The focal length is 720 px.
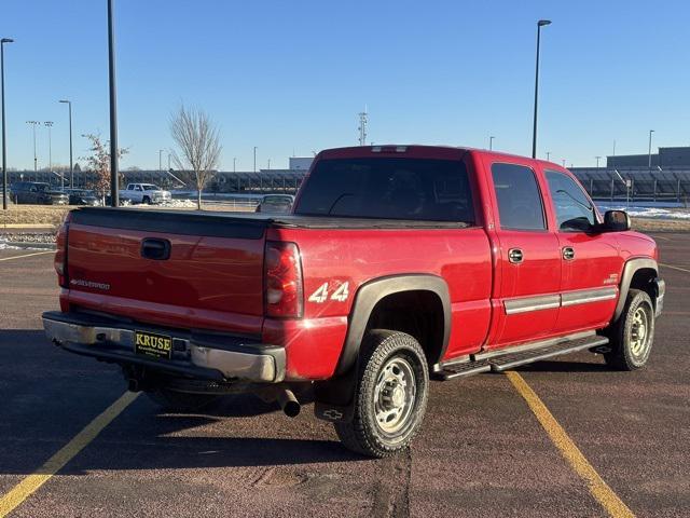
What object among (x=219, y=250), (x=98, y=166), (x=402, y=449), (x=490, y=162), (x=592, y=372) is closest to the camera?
(x=219, y=250)

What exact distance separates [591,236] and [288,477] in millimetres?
3602

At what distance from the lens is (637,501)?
405cm

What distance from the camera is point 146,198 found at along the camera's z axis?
159ft

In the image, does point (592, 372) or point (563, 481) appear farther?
point (592, 372)

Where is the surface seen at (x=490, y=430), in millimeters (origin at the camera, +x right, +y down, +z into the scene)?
(1054, 1242, 5254)

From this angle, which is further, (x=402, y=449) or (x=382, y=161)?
(x=382, y=161)

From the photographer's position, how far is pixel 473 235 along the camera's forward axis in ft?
16.8

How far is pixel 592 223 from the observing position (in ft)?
21.7

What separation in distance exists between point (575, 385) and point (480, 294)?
6.67 ft

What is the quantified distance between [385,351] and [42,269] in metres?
11.6

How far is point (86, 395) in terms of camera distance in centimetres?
596

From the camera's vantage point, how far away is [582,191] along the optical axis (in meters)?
6.74

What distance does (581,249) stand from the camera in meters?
6.21

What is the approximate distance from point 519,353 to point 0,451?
12.5ft

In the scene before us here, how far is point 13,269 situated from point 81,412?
9820 millimetres

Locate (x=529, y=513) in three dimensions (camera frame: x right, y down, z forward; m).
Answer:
(0.99, 1.36, 3.87)

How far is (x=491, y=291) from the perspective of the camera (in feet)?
17.2

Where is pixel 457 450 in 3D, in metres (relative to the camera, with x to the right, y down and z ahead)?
(0.75, 1.27, 4.80)

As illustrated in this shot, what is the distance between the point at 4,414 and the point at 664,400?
5.28 meters

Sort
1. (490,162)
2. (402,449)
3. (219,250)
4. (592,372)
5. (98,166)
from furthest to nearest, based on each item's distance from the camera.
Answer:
(98,166), (592,372), (490,162), (402,449), (219,250)

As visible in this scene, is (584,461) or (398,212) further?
(398,212)

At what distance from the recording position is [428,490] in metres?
4.13
